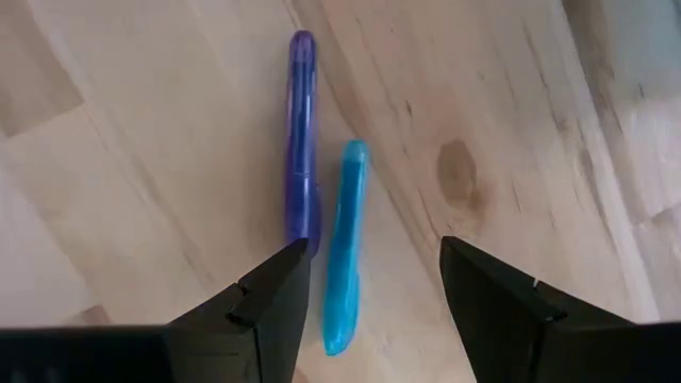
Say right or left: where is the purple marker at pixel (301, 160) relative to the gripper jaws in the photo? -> left
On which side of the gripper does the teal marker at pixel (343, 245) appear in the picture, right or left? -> left
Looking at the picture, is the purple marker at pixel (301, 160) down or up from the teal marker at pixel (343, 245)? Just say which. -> up
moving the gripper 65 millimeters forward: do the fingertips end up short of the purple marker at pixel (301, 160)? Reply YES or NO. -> NO
